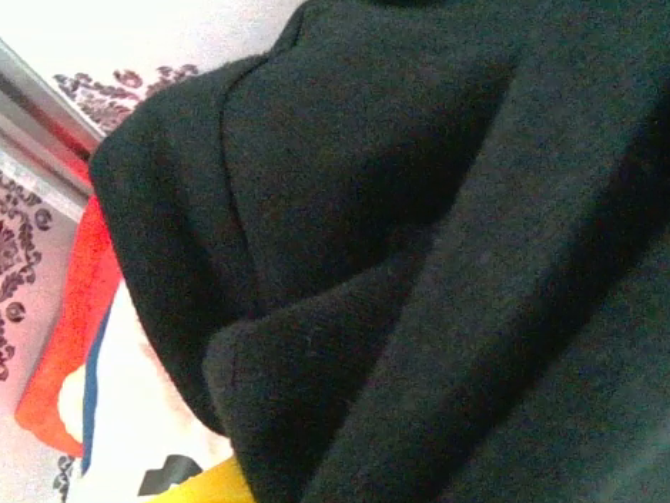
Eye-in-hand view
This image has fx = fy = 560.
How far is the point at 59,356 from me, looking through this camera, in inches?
Depth: 12.6 inches.
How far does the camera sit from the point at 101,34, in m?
Close to 0.264 metres.
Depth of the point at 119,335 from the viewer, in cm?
Depth: 22.7 centimetres.
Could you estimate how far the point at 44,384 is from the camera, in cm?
I'd say 31.8 centimetres.
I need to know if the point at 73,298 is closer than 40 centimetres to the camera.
Yes.
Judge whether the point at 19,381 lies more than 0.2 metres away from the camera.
Yes.
